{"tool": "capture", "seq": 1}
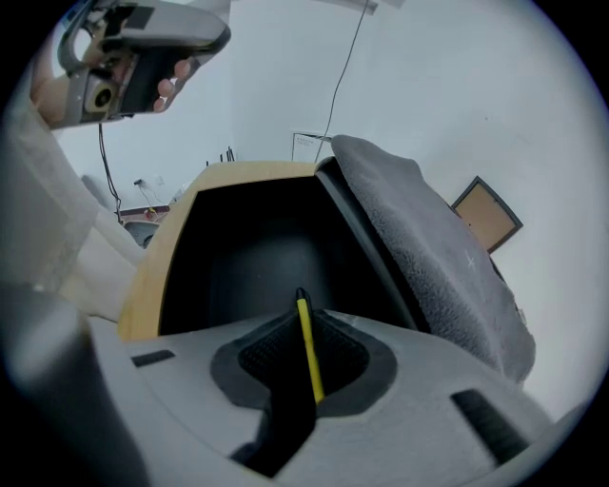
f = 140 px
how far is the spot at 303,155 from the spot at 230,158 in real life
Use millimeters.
479 millimeters.
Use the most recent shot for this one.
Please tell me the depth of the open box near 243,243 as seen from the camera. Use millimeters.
150 millimeters.
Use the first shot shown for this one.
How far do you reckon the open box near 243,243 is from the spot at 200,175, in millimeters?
217 millimeters.
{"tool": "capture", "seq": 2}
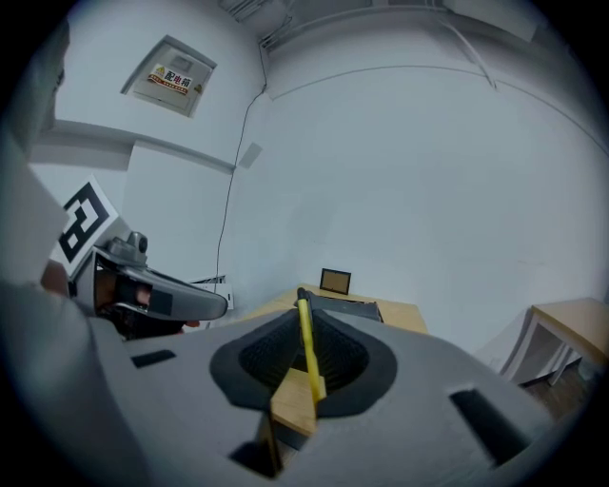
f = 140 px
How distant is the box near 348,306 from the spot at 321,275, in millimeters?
337 millimeters.
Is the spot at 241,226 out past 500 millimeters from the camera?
Yes.
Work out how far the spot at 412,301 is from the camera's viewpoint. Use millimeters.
534 millimeters.
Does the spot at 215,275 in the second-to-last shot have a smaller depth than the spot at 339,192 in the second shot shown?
Yes.
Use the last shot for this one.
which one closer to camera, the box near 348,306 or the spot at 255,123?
The box near 348,306.
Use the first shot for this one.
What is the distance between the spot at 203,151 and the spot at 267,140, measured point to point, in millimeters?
382 millimeters.
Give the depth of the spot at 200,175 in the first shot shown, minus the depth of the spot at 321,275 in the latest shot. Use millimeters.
-500 millimeters.
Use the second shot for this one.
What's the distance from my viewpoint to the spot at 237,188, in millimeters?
1004 millimeters.
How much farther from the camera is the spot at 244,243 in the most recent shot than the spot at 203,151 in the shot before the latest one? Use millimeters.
371 millimeters.
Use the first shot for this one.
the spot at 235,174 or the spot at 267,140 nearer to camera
The spot at 235,174.
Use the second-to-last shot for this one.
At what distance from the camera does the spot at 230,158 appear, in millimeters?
808 millimeters.
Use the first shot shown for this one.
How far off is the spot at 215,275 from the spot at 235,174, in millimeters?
202 millimeters.
